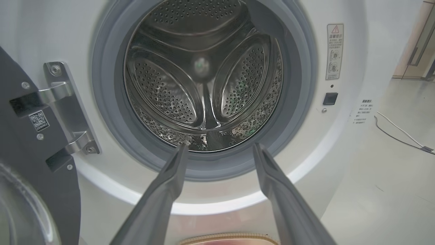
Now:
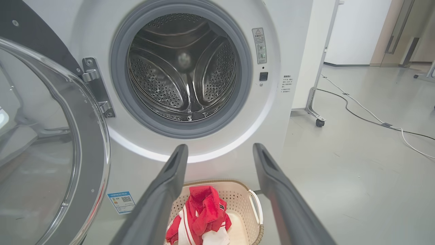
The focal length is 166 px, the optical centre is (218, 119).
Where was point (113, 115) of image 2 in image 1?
[97, 151]
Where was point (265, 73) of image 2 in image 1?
[334, 95]
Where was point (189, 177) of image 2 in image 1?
[203, 230]
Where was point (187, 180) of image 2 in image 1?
[201, 234]
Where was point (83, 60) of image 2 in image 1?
[45, 65]
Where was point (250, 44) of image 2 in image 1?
[320, 48]
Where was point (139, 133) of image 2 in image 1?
[136, 174]
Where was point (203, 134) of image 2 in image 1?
[229, 177]
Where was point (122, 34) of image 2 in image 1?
[111, 23]
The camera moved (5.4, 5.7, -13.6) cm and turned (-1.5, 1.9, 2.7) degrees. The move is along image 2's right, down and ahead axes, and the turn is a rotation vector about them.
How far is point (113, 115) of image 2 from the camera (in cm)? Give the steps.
Match in image 1: (97, 151)
Lens distortion: small
Without the rotation = (97, 151) rotated by (1.5, -1.9, -2.7) degrees = (91, 153)
Disparity in y = 153 − 115 = 38 px
Pixels from centre = 153 − 119 = 34 px
Depth = (focal length × move down − pixels from centre × move ahead) ÷ disparity = (166 × 5.7 − 34 × (-13.6)) ÷ 38 = (946.2 − (-462.4)) ÷ 38 = 1408.6 ÷ 38 = 37.1 cm
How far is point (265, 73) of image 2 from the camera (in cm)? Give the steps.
Match in image 1: (334, 95)
Lens distortion: small
Without the rotation = (334, 95) rotated by (1.5, -1.9, -2.7) degrees = (325, 86)
Disparity in x = 325 − 265 = 60 px
Pixels from centre = 325 − 218 = 107 px
Depth = (focal length × move right − pixels from centre × move ahead) ÷ disparity = (166 × 5.4 − 107 × (-13.6)) ÷ 60 = (896.4 − (-1455.2)) ÷ 60 = 2351.6 ÷ 60 = 39.2 cm
